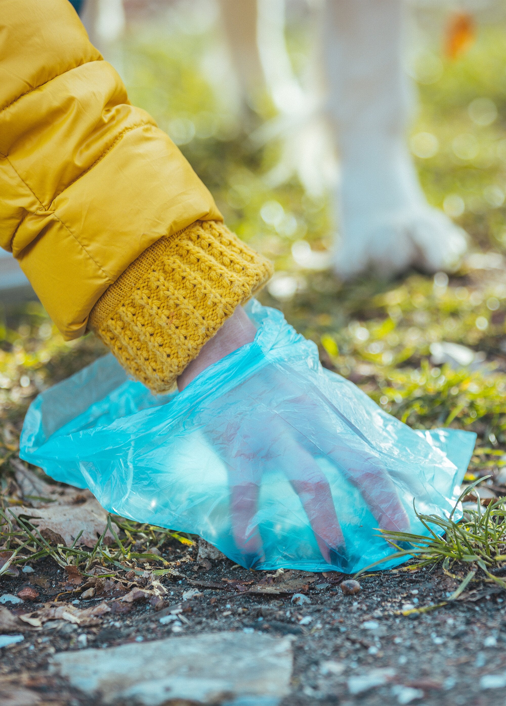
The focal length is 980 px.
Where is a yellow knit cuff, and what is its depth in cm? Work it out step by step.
Location: (176, 300)
Edges: (116, 356), (240, 241)
Span in the image = sqrt((240 - 116)^2 + (356 - 241)^2) = 169 px
Real span ≈ 11.3 cm
Distance = focal length * real span / span in the image = 980 * 11.3 / 169 = 65.5 cm
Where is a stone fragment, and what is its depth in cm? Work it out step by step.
Location: (369, 680)
Edges: (348, 687), (394, 671)
Span in the image = sqrt((394 - 348)^2 + (687 - 671)^2) = 49 px
Real span ≈ 2.6 cm
Distance = focal length * real span / span in the image = 980 * 2.6 / 49 = 52.0 cm
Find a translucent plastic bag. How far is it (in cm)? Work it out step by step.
Location: (253, 456)
Edges: (27, 421), (457, 484)
Span in the image = sqrt((457 - 27)^2 + (484 - 421)^2) = 435 px
Real span ≈ 28.5 cm
Distance = focal length * real span / span in the image = 980 * 28.5 / 435 = 64.2 cm
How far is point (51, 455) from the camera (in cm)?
67.6
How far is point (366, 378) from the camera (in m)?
0.855
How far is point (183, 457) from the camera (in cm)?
64.0
